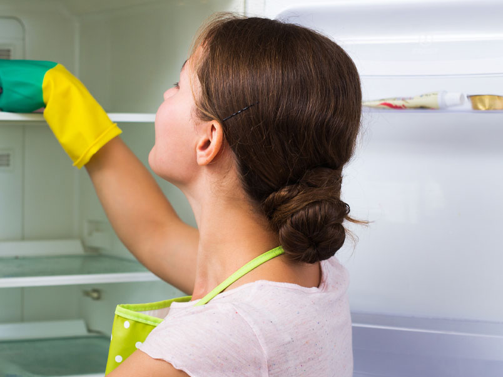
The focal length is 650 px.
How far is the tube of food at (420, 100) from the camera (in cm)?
114.2
